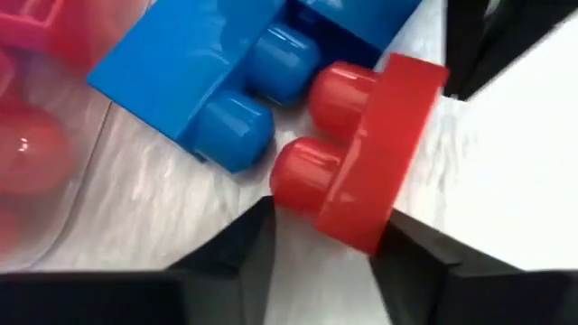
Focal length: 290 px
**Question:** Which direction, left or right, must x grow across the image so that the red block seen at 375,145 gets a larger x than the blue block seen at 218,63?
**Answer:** Right.

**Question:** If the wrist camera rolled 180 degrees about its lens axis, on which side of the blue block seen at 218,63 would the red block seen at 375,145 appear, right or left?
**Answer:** Left.

